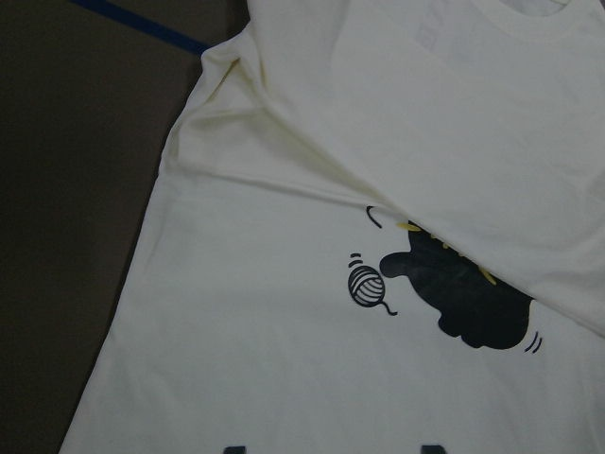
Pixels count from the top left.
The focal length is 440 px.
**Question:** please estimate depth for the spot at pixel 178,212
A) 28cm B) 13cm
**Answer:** A

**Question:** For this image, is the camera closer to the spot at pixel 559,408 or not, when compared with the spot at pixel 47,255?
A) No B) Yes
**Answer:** A

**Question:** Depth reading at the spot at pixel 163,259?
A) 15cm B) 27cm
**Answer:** B

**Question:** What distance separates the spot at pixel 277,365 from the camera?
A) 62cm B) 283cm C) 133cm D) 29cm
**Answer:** D

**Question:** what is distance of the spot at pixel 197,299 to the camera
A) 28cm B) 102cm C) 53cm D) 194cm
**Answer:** A

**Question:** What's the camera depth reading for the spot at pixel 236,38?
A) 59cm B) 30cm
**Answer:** B

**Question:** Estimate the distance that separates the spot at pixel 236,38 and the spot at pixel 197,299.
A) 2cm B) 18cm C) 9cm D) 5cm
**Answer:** B

